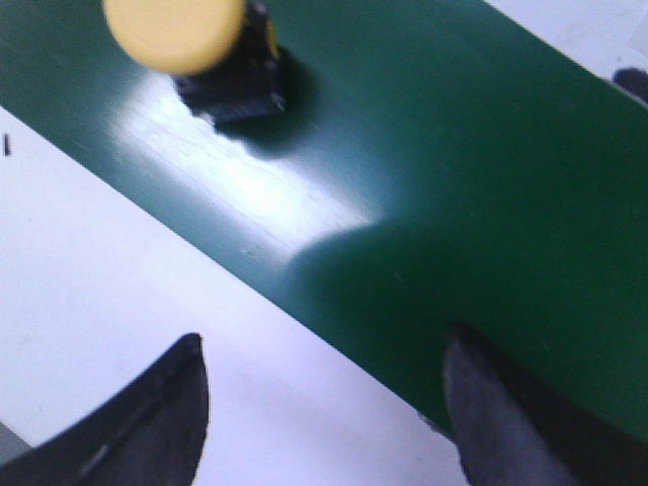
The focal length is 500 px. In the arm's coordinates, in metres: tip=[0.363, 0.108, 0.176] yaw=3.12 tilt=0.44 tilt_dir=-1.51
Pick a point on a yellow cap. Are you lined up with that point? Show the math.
Yellow cap: at (172, 35)
Where the gripper would land: (340, 326)
Gap right in the image: about -0.041 m
Gap up in the image: about 0.085 m
Image right, in the arm's axes = (cos(yaw), sin(yaw)) = (cos(3.12), sin(3.12)) = (-1.000, 0.022)
Image up, in the arm's axes = (-sin(yaw), cos(yaw)) = (-0.022, -1.000)
Move = gap right * image right + gap up * image up = -0.041 * (-1.000, 0.022) + 0.085 * (-0.022, -1.000) = (0.039, -0.086) m
Target = tip + move = (0.363, 0.108) + (0.039, -0.086) = (0.402, 0.022) m
Length of the move = sqrt(0.039^2 + (-0.086)^2) = 0.094 m
Lined up (within 0.02 m)? 0.094 >= 0.02, so no
